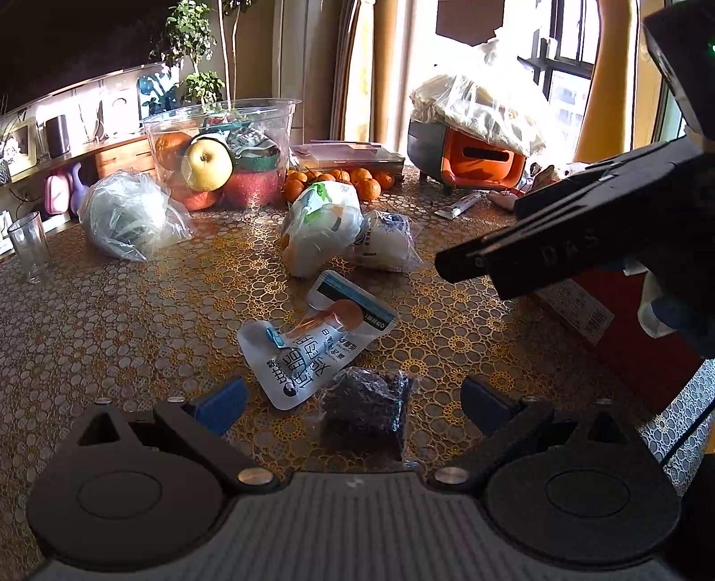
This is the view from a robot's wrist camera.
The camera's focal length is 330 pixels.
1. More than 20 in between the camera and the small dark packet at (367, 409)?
no
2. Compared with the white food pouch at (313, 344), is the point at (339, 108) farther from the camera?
yes
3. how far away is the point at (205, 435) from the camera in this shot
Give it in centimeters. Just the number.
7.3
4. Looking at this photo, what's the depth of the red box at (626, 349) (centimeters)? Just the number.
21.8
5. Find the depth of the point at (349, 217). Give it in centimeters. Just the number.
28.9
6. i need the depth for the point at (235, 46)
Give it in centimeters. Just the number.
122.0
